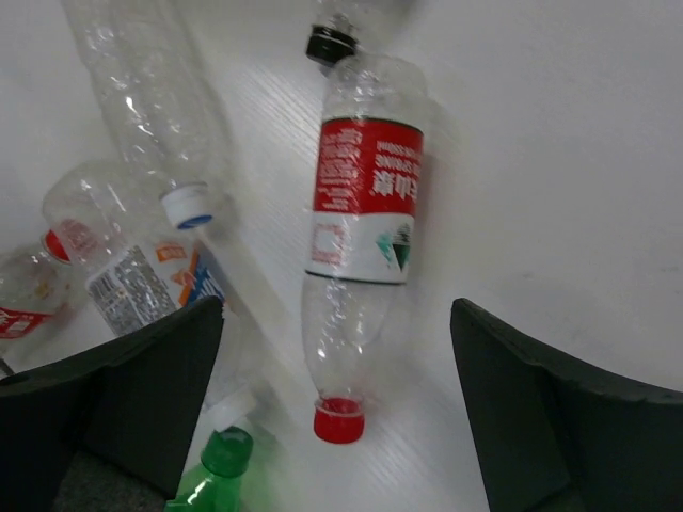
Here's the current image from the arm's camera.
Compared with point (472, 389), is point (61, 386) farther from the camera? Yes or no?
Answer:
no
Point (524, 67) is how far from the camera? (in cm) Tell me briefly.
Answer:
The scene depth at point (524, 67) is 26.5 centimeters.
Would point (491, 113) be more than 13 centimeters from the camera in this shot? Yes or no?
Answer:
yes
